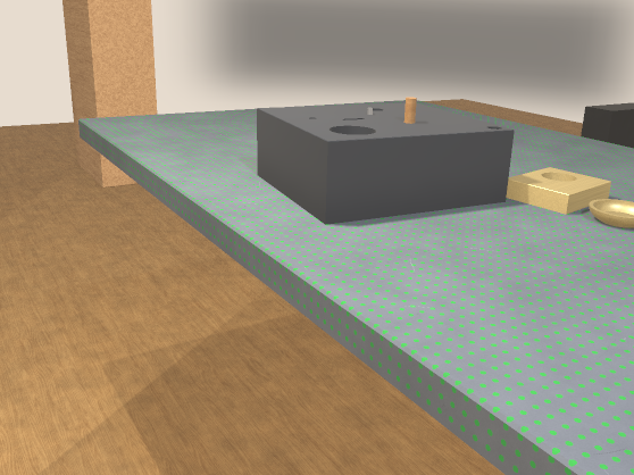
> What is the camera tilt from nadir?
70°
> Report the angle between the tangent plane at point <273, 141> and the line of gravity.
0°
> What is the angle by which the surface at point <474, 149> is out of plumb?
0°
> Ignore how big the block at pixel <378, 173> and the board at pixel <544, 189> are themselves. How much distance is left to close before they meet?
0.4 in
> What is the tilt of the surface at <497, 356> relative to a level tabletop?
0°
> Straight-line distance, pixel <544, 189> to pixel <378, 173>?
6.8 in
